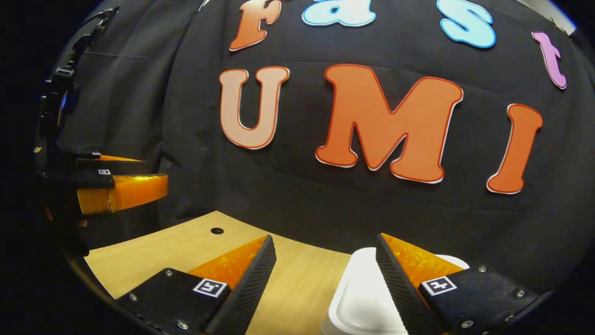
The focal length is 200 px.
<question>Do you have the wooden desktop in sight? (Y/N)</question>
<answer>Y</answer>
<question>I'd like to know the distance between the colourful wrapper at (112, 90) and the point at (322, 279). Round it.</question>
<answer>I can't spot any colourful wrapper.</answer>
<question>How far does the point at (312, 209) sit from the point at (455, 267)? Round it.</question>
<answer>~53 cm</answer>
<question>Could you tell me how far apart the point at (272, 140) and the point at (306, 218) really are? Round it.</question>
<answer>~29 cm</answer>
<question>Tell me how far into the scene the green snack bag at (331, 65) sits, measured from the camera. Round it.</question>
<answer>I can't spot any green snack bag.</answer>
